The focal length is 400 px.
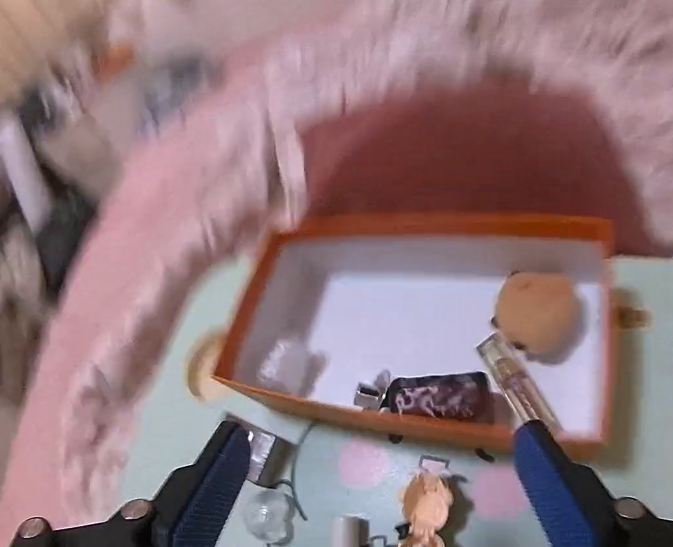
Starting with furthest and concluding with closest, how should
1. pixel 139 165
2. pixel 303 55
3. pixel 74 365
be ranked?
pixel 139 165 > pixel 303 55 > pixel 74 365

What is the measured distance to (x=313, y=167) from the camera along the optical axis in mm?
456

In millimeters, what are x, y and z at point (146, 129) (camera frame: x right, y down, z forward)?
(-721, -553, 1330)

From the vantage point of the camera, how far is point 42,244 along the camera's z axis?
4.637 feet

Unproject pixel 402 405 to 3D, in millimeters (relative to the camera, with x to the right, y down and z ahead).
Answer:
(37, 75, 219)

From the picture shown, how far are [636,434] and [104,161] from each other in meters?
1.639

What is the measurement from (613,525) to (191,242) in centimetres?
58.2

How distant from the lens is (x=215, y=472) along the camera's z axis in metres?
0.083

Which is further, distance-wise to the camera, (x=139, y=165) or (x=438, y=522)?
(x=139, y=165)

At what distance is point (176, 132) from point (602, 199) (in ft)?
4.177

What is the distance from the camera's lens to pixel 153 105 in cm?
132.8

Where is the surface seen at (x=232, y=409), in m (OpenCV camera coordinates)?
(-0.090, 0.112, 0.318)

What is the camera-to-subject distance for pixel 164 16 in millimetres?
1183

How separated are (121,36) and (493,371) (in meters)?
1.758

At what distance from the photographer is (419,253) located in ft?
0.923

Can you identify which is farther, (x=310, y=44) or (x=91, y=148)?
(x=91, y=148)

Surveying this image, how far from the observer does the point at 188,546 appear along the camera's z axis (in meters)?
0.066

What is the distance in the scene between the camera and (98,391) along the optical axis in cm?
46.7

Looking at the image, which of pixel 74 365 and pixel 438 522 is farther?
pixel 74 365

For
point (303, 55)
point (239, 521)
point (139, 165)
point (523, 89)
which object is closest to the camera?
point (239, 521)

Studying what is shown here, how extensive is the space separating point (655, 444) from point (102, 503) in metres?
0.580

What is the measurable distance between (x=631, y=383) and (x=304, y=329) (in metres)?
0.247

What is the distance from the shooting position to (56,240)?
1.463 m
